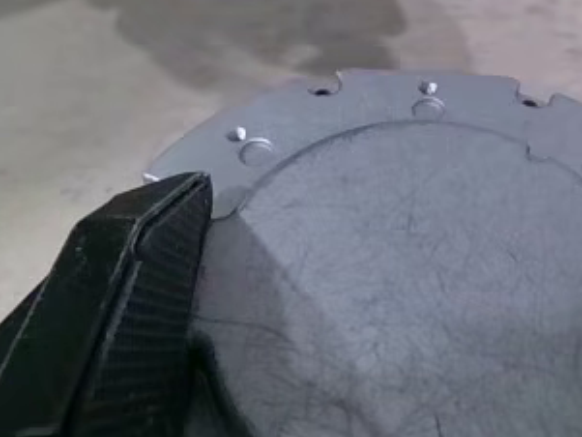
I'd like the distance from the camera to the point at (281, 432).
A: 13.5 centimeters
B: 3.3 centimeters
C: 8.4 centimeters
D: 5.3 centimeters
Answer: C: 8.4 centimeters
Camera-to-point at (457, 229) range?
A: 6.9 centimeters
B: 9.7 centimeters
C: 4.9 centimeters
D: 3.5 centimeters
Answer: B: 9.7 centimeters
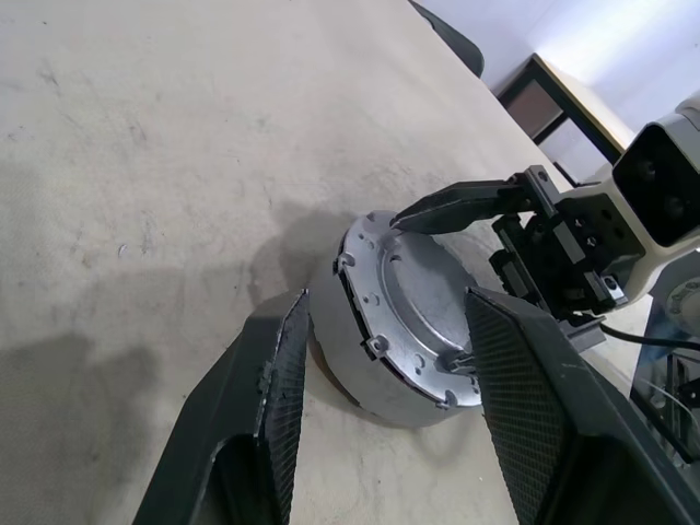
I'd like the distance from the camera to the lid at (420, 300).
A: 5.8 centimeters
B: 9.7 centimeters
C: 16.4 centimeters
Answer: C: 16.4 centimeters
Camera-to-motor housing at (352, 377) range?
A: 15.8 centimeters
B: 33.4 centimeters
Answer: A: 15.8 centimeters
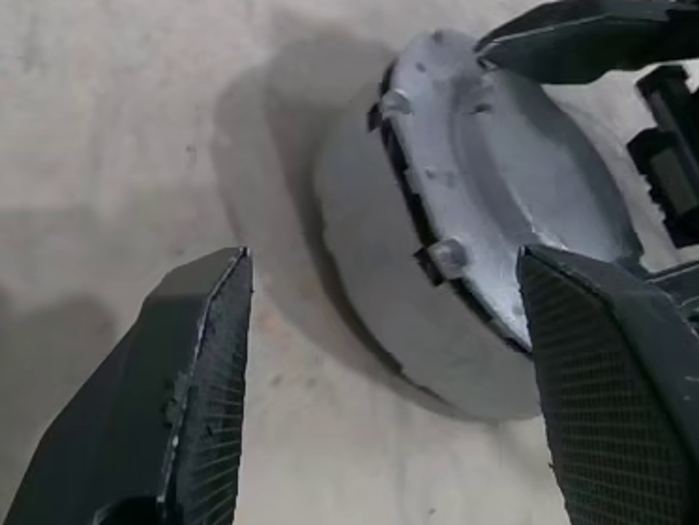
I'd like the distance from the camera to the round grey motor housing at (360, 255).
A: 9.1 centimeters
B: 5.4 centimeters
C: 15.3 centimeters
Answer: C: 15.3 centimeters
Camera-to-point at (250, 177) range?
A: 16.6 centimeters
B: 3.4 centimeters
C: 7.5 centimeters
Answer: A: 16.6 centimeters
